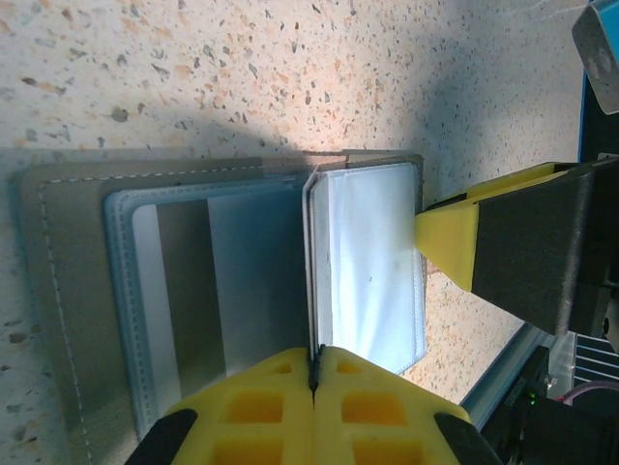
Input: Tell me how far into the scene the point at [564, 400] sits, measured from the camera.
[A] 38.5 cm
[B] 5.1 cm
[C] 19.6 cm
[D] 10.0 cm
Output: A
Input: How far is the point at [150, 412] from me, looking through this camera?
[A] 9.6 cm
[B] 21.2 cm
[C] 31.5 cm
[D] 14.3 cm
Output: A
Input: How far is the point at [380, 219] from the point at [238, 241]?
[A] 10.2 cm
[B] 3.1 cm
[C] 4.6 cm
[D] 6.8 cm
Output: D
